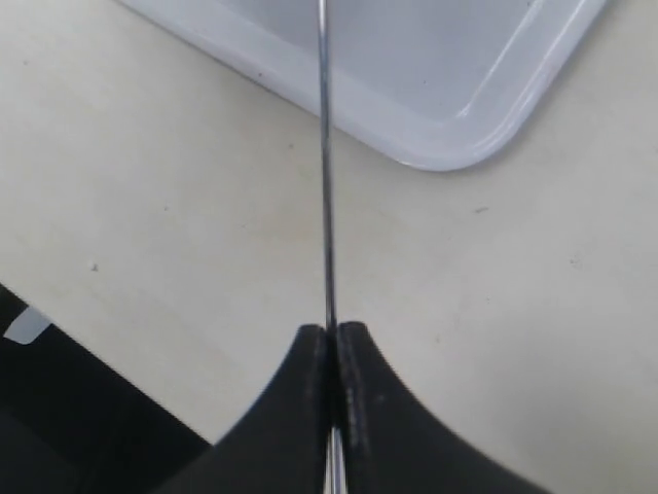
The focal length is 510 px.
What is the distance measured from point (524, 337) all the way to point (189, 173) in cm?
14.8

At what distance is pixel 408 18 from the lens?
17.9 centimetres

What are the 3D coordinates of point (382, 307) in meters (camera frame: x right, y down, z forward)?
(0.023, 0.033, 0.206)

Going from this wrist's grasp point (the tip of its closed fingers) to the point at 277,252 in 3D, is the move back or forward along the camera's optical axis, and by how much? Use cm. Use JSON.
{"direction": "forward", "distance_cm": 8.9}

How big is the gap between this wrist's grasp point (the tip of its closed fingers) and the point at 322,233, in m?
0.089

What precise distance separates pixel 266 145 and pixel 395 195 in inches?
2.13

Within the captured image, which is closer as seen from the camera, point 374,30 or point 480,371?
point 374,30

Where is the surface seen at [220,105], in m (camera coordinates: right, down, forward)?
(-0.042, -0.047, 0.199)

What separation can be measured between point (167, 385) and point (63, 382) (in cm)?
19.6

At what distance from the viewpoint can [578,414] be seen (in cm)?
20.2

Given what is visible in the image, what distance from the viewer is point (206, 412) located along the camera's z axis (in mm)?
232

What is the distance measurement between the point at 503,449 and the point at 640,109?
140mm

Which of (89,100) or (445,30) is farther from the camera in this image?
(89,100)

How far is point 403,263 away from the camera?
0.201 m

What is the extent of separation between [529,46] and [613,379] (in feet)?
0.420

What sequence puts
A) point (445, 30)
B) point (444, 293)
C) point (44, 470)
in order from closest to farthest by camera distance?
point (445, 30)
point (444, 293)
point (44, 470)

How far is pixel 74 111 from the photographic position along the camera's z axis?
8.29 inches

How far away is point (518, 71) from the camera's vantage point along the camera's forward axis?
17.3 cm

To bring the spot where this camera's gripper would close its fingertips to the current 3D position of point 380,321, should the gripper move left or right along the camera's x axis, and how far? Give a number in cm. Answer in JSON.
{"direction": "right", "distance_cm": 2.0}

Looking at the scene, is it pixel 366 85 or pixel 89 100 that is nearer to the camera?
pixel 366 85

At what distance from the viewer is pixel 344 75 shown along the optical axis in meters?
0.186

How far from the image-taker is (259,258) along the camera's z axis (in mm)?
211

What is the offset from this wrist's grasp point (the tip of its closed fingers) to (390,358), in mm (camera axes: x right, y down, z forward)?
(24, 21, 90)

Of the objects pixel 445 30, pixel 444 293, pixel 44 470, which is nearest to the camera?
pixel 445 30

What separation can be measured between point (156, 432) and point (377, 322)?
21.3cm

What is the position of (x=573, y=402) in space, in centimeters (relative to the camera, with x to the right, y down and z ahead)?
(9.6, 6.9, 20.1)

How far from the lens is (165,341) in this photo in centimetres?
22.7
